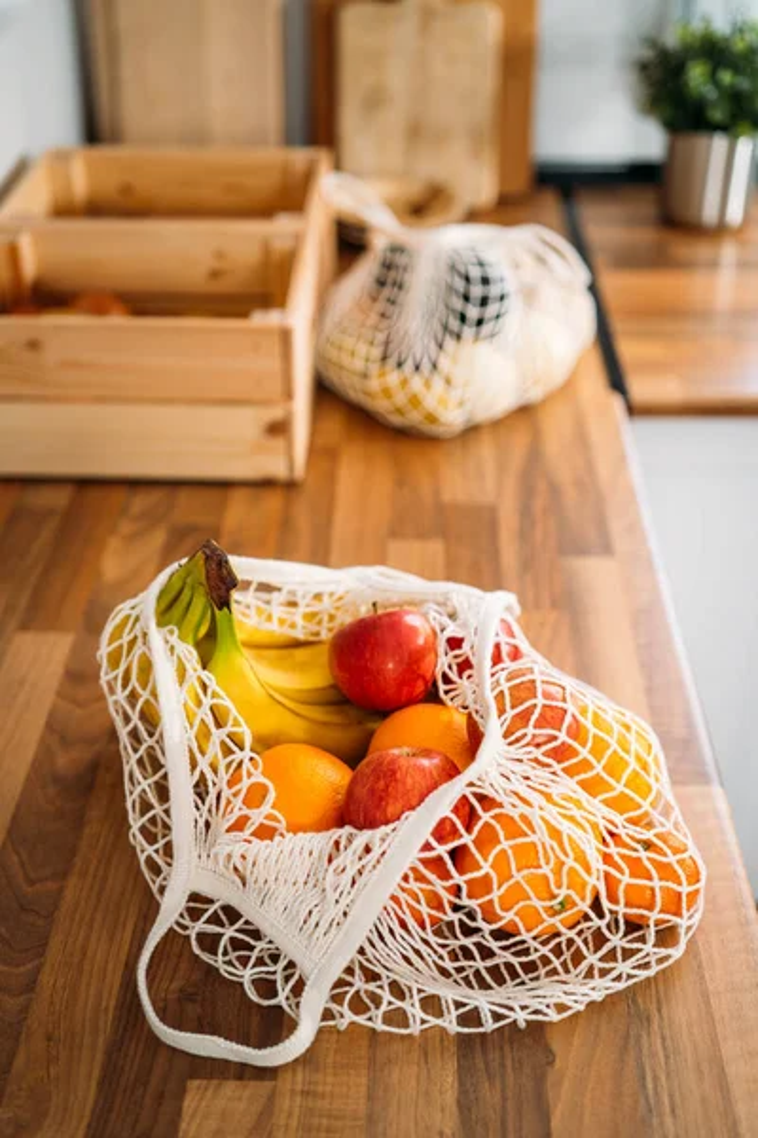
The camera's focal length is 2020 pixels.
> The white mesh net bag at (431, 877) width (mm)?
366 millimetres
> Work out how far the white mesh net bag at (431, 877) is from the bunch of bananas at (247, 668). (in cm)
21.8 centimetres
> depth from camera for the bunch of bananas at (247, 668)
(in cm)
133.2 centimetres
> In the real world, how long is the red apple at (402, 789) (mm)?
73 millimetres
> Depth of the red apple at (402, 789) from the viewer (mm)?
1222 millimetres
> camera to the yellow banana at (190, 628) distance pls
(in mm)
1301 millimetres
